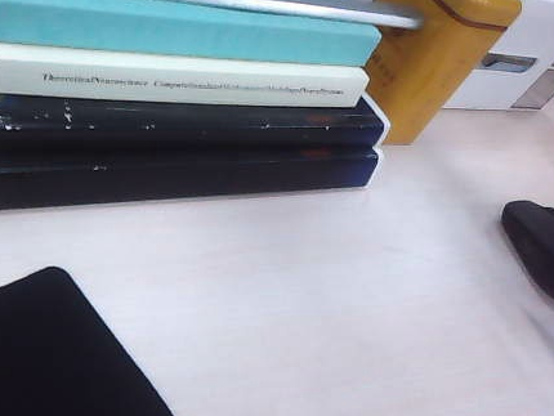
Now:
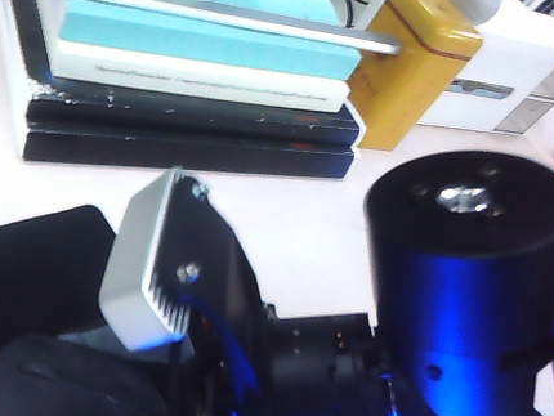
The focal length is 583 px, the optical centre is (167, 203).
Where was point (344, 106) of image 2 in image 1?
[362, 98]
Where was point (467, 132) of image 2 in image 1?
[483, 112]
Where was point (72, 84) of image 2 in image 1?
[12, 101]
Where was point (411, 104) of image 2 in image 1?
[436, 89]
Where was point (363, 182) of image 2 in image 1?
[388, 188]
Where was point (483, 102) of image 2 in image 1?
[504, 77]
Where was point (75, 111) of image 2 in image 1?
[19, 139]
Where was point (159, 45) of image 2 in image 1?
[127, 39]
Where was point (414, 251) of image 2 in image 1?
moved
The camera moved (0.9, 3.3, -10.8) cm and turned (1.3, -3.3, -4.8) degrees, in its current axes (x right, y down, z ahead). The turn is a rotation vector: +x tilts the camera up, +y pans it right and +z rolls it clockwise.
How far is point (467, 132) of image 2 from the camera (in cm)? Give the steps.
Same point in image 1: (483, 112)
Lens distortion: small
Corrected for the turn = (483, 112) rotated by (-1.3, 3.3, 4.8) degrees = (533, 152)
Disparity in x = 533 - 467 = 66 px
Pixels from centre = 533 - 167 = 366 px
Depth = (focal length * move right - pixels from centre * move ahead) / disparity = (583 * 0.9 - 366 * (-10.8)) / 66 = (524.7 - (-3952.8)) / 66 = 4477.5 / 66 = 67.8 cm
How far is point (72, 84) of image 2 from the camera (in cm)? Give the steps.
Same point in image 1: (12, 101)
Lens distortion: small
Corrected for the turn = (12, 101) rotated by (-1.3, 3.3, 4.8) degrees = (56, 105)
Disparity in y = 105 - 84 = 21 px
Pixels from centre = 105 - 203 = -98 px
Depth = (focal length * move down - pixels from centre * move ahead) / disparity = (583 * 3.3 - (-98) * (-10.8)) / 21 = (1923.9 - 1058.4) / 21 = 865.5 / 21 = 41.2 cm
